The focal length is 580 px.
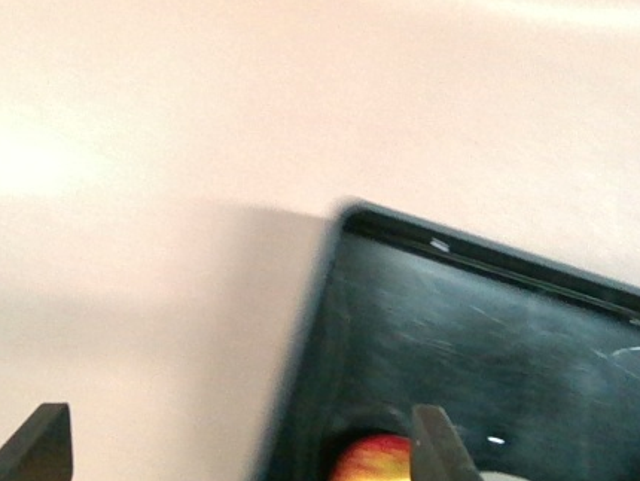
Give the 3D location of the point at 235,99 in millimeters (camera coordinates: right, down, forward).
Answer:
(-55, -92, 368)

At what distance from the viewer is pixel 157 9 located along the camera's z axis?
361mm

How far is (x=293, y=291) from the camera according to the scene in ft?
1.232

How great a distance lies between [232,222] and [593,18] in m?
0.271

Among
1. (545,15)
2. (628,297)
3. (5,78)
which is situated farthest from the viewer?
(545,15)

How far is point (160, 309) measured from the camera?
36.9 centimetres

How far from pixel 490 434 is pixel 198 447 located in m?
0.190

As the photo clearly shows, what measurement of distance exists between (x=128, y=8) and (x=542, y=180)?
292mm

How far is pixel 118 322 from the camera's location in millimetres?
368

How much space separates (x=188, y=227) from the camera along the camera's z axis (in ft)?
1.209

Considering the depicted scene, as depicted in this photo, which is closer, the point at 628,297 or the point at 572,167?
the point at 628,297

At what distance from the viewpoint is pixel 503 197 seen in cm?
38.4

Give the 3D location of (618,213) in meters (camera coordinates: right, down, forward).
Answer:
(0.195, -0.018, 0.391)

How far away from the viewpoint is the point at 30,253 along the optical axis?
361 mm

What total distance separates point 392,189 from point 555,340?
0.145 meters

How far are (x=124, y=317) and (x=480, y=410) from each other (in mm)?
239

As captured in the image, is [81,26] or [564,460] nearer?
[81,26]

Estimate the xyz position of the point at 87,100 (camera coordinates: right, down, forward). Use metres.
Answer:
(-0.151, -0.091, 0.360)

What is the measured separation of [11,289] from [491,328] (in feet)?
1.028

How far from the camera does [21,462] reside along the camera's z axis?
0.119 meters

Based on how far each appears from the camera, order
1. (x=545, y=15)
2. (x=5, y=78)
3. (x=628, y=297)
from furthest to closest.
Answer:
(x=545, y=15)
(x=5, y=78)
(x=628, y=297)

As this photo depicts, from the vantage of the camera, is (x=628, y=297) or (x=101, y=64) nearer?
(x=628, y=297)

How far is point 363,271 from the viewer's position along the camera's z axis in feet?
1.234
